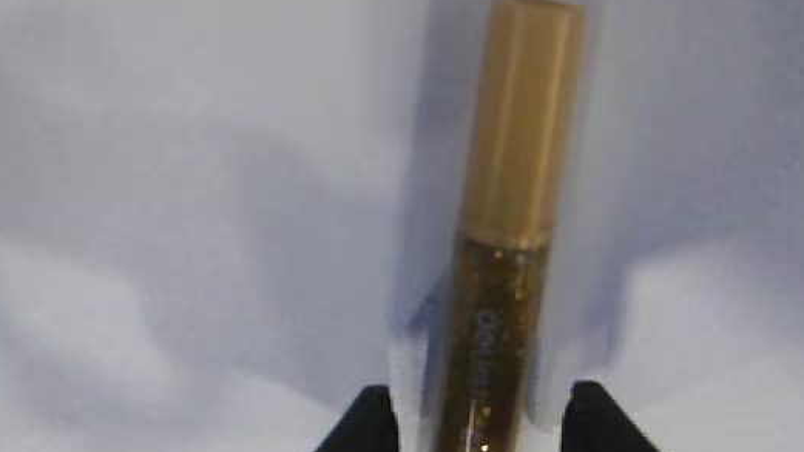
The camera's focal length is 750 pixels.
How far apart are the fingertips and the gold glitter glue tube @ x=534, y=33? 5.8 cm.
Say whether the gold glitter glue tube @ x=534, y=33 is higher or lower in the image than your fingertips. Higher.
